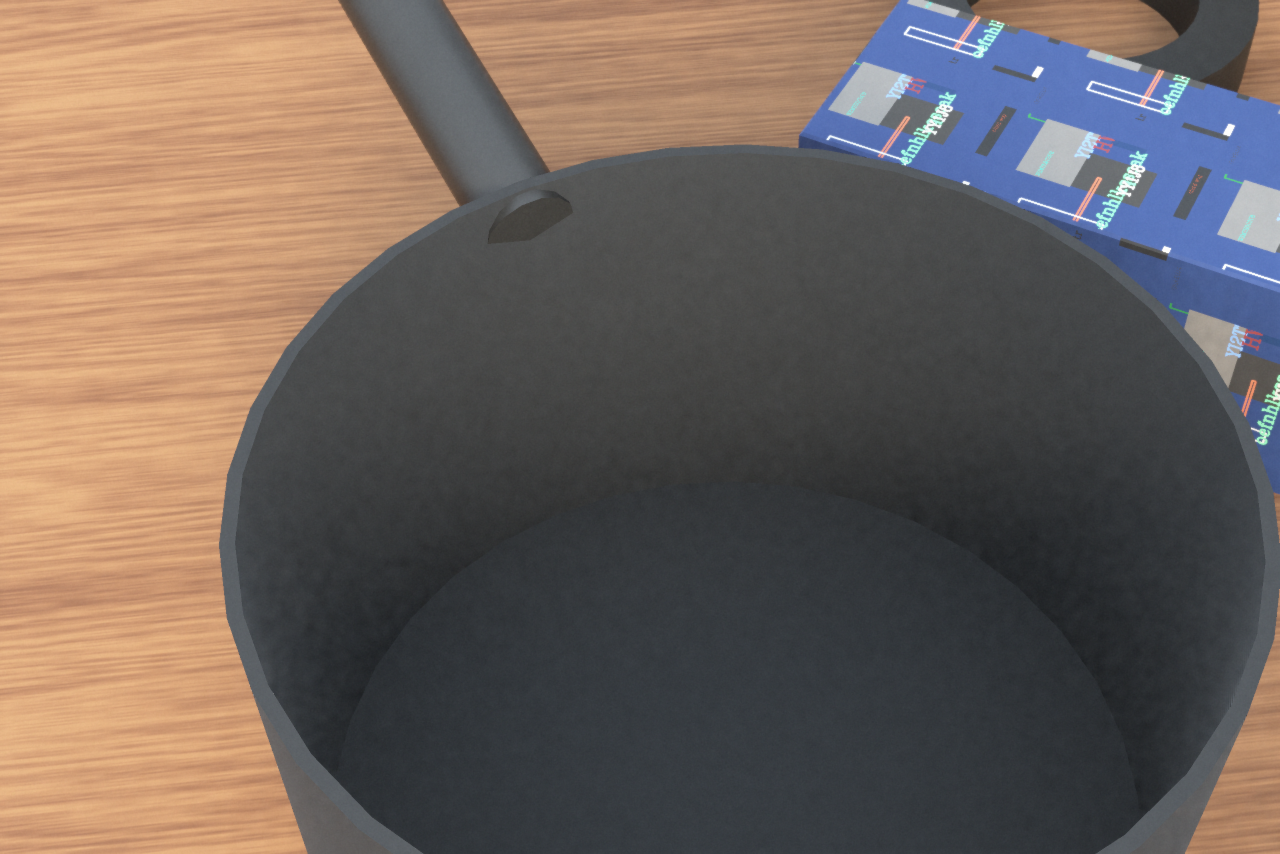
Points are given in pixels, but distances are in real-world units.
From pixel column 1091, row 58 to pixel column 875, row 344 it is 12.1cm.
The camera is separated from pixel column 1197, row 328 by 48.8cm.
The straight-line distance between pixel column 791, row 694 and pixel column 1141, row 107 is 18.4cm.
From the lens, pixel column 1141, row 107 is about 51.4cm away.
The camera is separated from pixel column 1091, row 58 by 52.8cm.
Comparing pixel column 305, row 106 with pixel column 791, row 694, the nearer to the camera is pixel column 791, row 694.
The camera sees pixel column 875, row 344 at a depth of 46.8cm.
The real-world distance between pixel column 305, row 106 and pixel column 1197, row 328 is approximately 29.8cm.
